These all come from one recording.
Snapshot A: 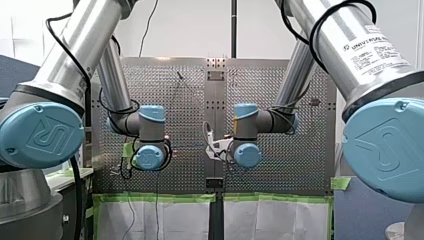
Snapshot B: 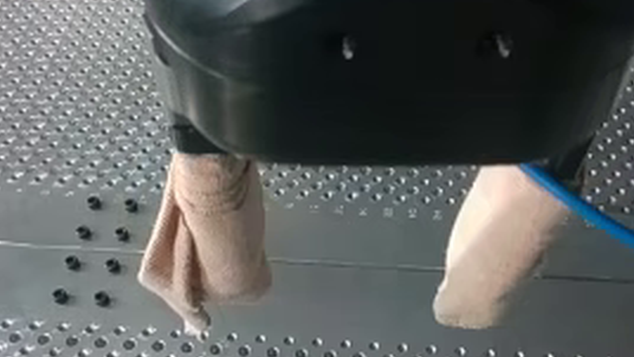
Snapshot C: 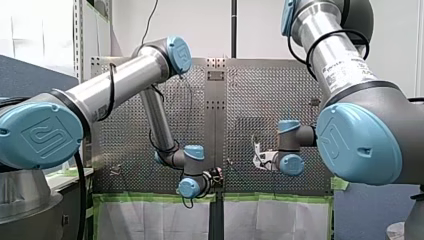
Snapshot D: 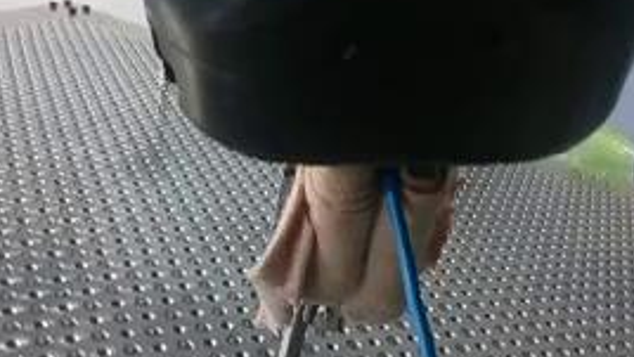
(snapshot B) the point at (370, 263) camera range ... 21 in.
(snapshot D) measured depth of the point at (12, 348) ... 14 in.
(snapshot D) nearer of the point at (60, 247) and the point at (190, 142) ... The point at (60, 247).
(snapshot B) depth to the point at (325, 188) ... 23 in.
